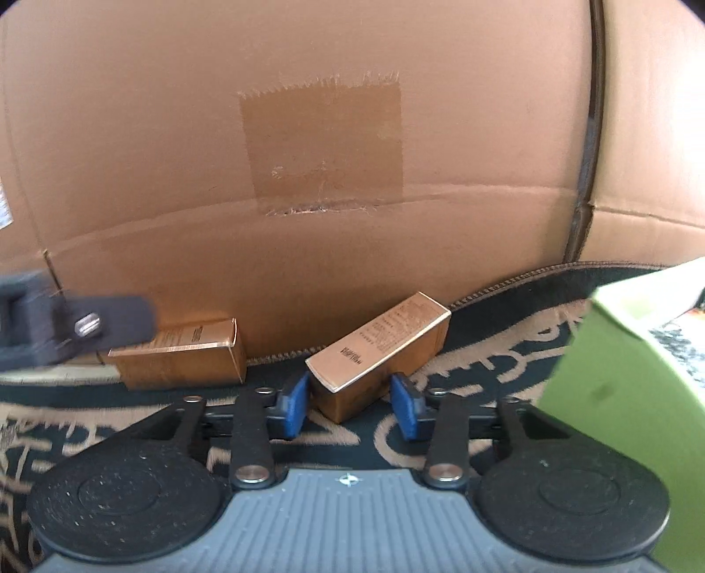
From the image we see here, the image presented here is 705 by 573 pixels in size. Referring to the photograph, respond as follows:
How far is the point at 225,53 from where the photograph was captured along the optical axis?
111mm

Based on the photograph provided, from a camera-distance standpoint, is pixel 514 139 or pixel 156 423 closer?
pixel 156 423

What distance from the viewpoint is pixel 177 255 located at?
0.538ft

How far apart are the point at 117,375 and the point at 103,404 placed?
0.03 metres

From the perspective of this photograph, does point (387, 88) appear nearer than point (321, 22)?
No

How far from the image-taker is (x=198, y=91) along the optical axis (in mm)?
118

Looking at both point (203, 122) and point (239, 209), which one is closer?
point (203, 122)

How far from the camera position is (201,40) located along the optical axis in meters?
0.10

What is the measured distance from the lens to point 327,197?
0.17 m

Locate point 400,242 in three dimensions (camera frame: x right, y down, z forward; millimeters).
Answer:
(28, -35, 190)

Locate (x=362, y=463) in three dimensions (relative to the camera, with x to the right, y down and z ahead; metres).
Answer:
(0.004, 0.065, 0.120)

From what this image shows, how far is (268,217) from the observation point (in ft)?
0.54

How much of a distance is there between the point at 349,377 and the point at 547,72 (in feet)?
0.69

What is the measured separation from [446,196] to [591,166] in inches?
4.99

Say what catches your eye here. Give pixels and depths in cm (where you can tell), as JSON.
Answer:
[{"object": "patterned rug", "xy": [507, 362], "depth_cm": 17.5}, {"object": "green box", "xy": [626, 397]}, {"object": "big cardboard carton", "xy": [309, 176], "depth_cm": 15.7}]

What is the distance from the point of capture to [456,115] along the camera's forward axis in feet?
0.49

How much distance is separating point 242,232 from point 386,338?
0.09m

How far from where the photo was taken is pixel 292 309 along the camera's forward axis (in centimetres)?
20.1
